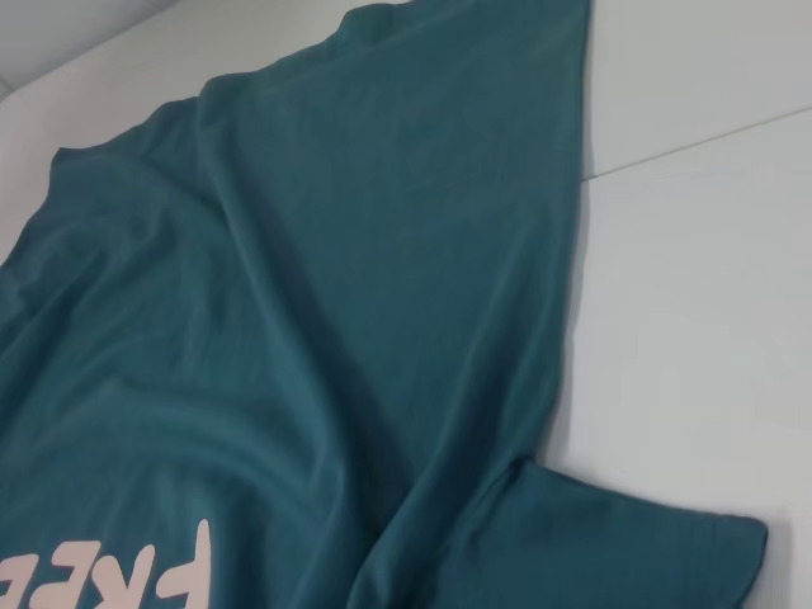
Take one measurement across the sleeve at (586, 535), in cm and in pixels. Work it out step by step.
True span ≈ 8.5 cm
Opposite edges: (461, 535), (766, 535)
Apparent span = 766 − 461 = 305 px
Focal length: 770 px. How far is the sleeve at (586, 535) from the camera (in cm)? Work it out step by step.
Depth = focal length × true span / apparent span = 770 × 8.5 / 305 = 21.5 cm
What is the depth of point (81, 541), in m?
0.353
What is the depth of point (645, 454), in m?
0.246
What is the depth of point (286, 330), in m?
0.369
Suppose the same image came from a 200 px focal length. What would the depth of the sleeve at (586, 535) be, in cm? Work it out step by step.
Depth = focal length × true span / apparent span = 200 × 8.5 / 305 = 5.6 cm
